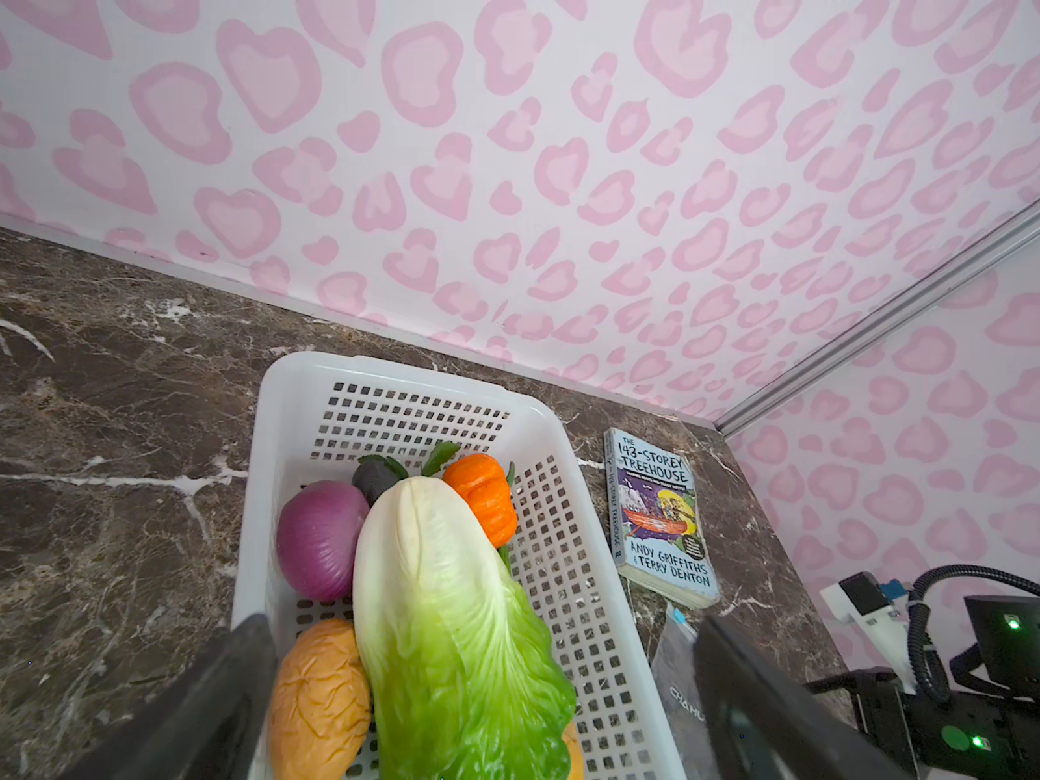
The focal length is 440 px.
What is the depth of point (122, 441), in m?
0.316
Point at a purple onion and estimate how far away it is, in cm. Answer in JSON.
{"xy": [325, 513], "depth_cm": 28.9}
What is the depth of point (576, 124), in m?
0.419
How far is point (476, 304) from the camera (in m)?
0.560
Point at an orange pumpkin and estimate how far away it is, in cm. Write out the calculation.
Location: (477, 475)
Opposite edges: (461, 459), (515, 529)
Size in the image = sqrt((515 - 461)^2 + (529 - 459)^2) = 88 px
Physical size: about 7.1 cm
Depth = focal length * physical size / size in the image = 440 * 7.1 / 88 = 35.5 cm
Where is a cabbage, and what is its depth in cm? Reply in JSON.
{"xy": [472, 689], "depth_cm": 23.6}
